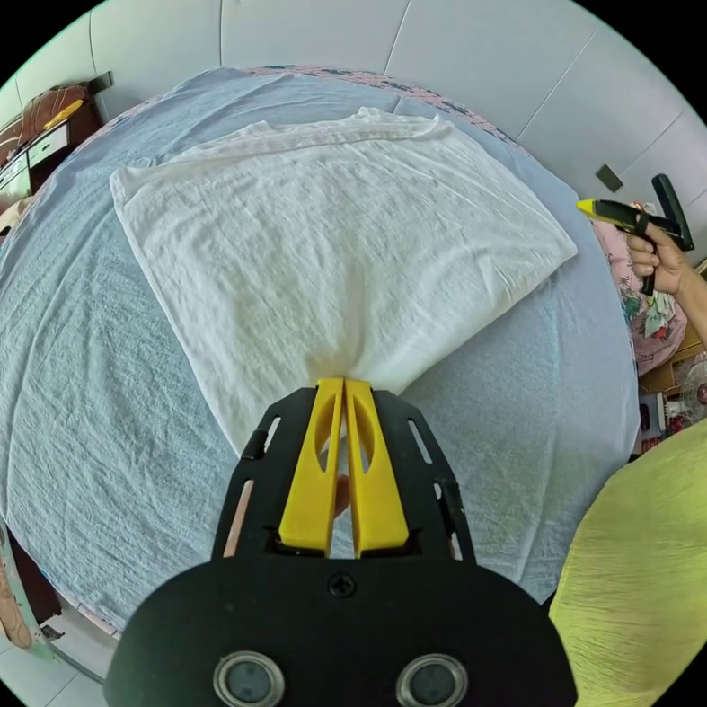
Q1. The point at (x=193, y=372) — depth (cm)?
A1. It's roughly 21.7 cm from the lens.

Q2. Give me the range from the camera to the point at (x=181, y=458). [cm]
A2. About 18.7 cm.

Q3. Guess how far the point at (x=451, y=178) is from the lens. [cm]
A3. 40.2 cm from the camera.

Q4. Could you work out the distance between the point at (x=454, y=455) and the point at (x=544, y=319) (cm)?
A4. ~27.9 cm

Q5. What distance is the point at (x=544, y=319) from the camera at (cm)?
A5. 34.3 cm from the camera.

